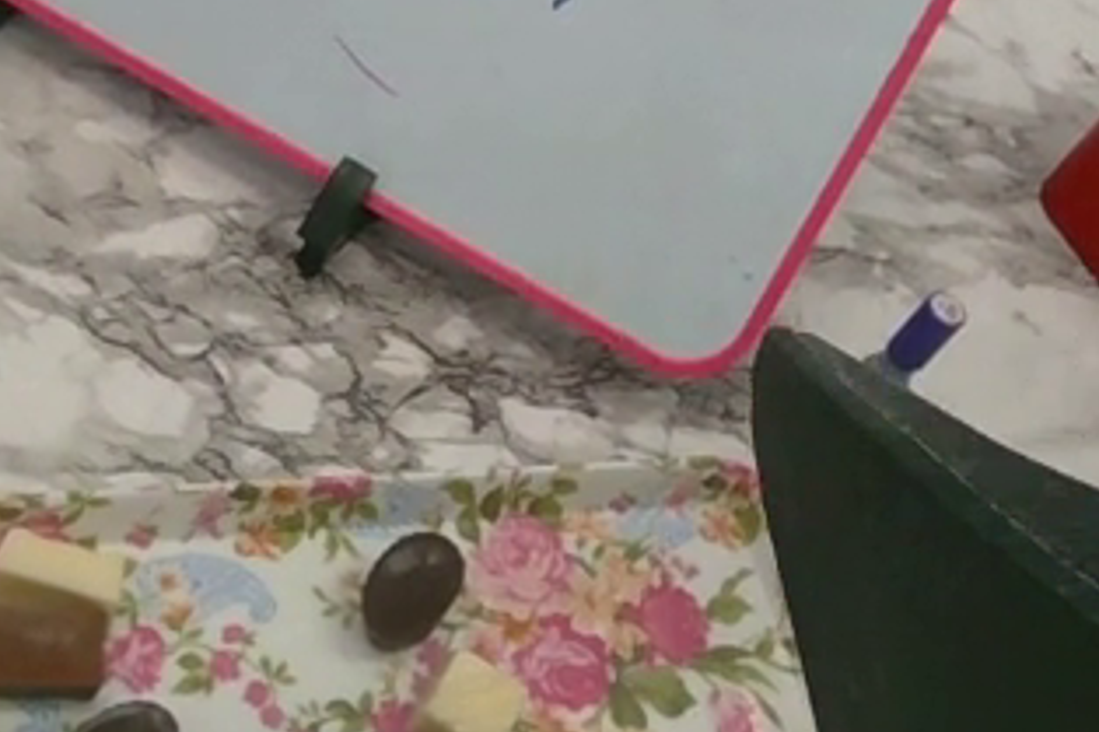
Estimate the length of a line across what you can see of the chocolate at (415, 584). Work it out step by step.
Real size ≈ 3.5 cm
Opposite edges: (365, 635), (454, 546)
Size in the image = sqrt((454 - 365)^2 + (635 - 546)^2) = 126 px
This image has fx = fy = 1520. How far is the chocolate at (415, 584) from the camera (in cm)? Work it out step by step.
Distance from the camera = focal length * real size / size in the image = 1520 * 3.5 / 126 = 42.2 cm
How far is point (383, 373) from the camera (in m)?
0.500
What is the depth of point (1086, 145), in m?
0.609
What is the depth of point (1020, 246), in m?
0.611
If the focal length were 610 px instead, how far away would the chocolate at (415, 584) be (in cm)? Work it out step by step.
Distance from the camera = focal length * real size / size in the image = 610 * 3.5 / 126 = 16.9 cm
